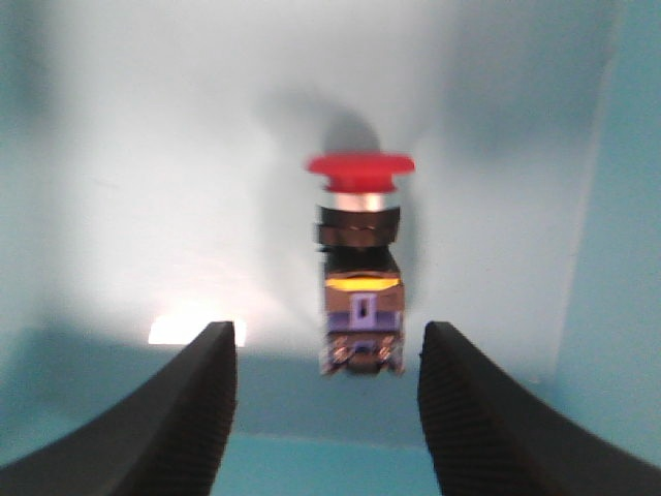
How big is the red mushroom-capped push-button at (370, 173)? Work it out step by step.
Physical span ≈ 3.4 cm
Edges: (313, 173), (408, 173)
Span in pixels = 408 - 313 = 95 px
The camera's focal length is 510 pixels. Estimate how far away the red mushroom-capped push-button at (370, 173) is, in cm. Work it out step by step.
Distance from the camera = focal length * physical span / span in pixels = 510 * 3.4 / 95 = 18.3 cm
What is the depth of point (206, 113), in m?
0.206
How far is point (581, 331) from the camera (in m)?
0.210
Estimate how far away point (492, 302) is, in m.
0.227
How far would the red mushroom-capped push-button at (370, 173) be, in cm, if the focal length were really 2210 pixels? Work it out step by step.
Distance from the camera = focal length * physical span / span in pixels = 2210 * 3.4 / 95 = 79.1 cm
